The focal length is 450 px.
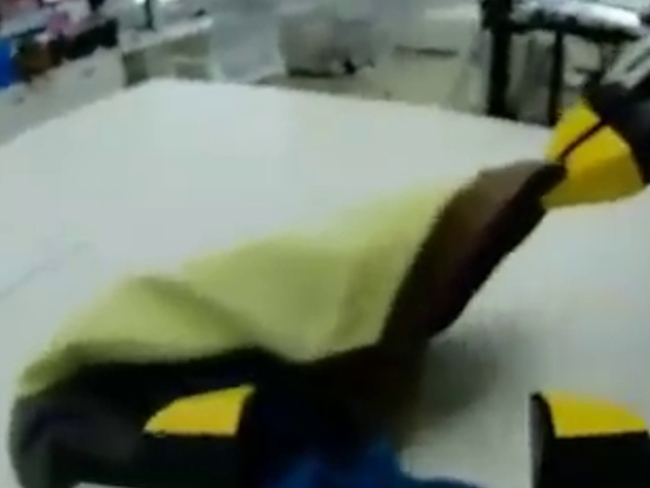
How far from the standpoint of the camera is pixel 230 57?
2.012 metres

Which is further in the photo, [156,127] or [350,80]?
[350,80]

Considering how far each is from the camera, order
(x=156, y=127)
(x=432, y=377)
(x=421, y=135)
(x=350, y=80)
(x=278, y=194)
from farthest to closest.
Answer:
(x=350, y=80), (x=156, y=127), (x=421, y=135), (x=278, y=194), (x=432, y=377)

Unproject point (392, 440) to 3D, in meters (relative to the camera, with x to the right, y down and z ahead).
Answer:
(0.028, 0.091, 0.190)

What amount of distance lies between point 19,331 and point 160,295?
0.182 meters

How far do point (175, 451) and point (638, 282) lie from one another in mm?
287

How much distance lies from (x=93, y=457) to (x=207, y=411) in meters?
0.101

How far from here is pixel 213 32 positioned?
6.166 ft

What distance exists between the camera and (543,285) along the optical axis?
0.850 ft

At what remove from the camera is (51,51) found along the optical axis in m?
1.832

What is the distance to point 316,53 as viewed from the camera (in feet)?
10.623

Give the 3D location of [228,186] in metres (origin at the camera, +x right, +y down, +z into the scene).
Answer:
(-0.096, -0.055, 0.430)

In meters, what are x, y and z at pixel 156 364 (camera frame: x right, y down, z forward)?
(-0.075, 0.053, 0.182)

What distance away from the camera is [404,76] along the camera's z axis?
383.1 centimetres

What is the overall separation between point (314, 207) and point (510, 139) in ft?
0.803

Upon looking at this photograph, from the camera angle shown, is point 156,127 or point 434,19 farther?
point 434,19

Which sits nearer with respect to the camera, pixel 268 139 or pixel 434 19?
pixel 268 139

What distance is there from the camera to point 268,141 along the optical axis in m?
0.523

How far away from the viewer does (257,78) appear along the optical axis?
219.4 centimetres

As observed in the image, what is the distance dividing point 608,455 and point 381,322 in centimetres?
10.8

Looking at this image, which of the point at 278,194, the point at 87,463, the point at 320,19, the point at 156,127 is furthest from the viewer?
the point at 320,19

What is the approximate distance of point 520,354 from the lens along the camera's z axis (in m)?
0.217

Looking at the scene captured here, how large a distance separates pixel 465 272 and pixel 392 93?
349.5cm
